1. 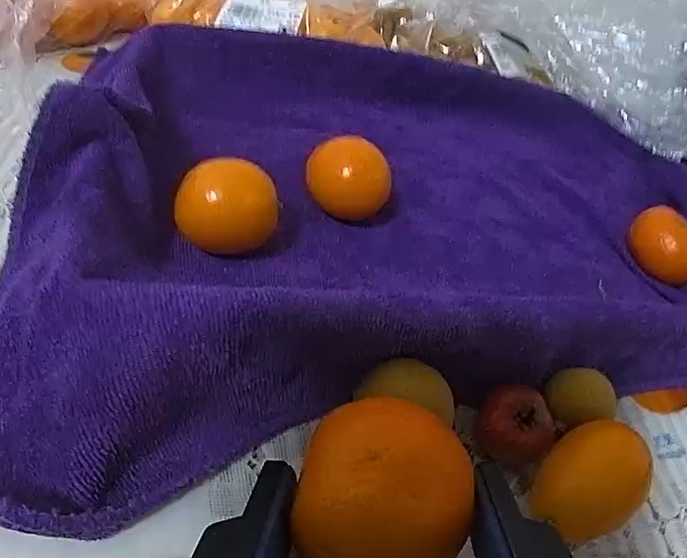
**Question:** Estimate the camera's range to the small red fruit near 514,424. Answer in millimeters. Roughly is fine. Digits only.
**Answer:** 141

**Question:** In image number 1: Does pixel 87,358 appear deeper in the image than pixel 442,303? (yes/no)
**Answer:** No

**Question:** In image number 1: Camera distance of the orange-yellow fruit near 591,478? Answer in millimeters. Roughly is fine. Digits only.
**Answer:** 123

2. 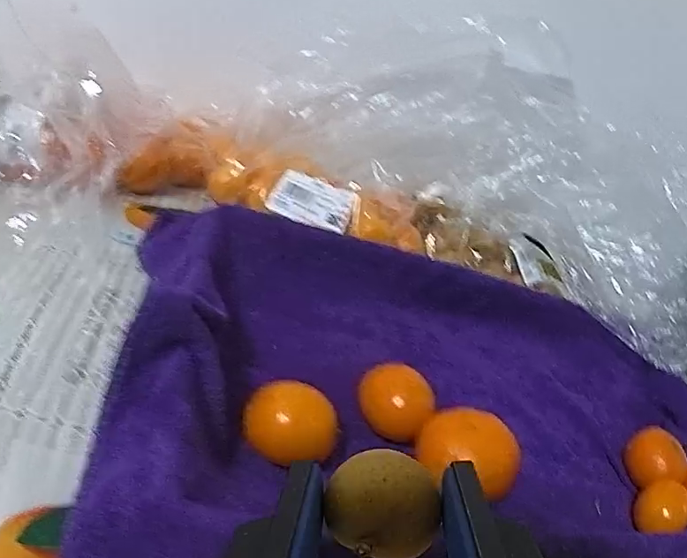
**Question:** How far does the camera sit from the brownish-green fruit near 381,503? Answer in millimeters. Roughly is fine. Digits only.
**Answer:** 108

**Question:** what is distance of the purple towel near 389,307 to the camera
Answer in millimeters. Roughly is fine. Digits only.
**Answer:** 332

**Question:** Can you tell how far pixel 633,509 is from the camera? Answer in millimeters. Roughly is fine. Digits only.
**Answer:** 235

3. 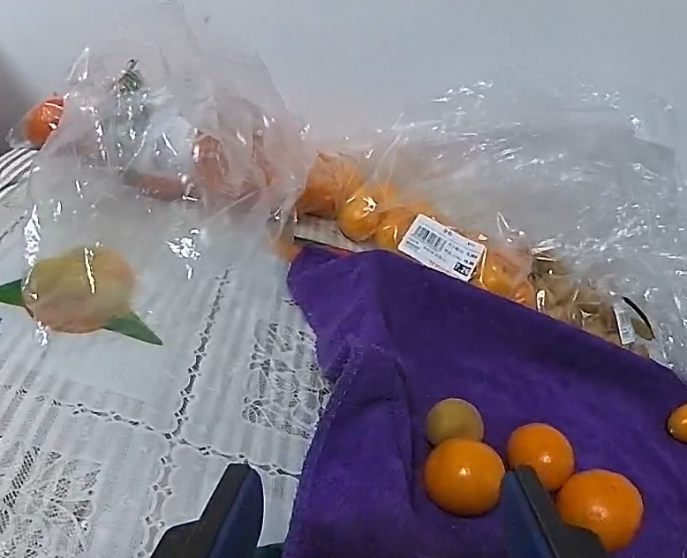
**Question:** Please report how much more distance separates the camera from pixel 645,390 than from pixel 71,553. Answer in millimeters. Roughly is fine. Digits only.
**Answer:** 223

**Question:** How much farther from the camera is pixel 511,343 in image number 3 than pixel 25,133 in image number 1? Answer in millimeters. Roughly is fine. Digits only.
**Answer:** 117

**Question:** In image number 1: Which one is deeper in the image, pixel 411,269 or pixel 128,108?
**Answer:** pixel 411,269

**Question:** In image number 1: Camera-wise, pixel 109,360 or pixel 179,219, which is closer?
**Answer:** pixel 109,360

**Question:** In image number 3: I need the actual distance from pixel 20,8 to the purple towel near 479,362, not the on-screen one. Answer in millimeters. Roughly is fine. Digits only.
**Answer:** 499

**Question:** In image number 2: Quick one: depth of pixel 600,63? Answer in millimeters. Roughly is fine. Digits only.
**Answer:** 452

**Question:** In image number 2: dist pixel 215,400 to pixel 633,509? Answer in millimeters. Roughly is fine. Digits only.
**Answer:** 215

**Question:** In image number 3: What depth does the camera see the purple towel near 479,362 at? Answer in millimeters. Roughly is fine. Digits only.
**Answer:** 324

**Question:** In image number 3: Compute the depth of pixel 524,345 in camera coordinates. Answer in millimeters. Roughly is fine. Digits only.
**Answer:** 344

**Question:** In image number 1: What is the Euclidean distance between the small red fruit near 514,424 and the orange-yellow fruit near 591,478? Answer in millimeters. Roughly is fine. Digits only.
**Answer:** 27

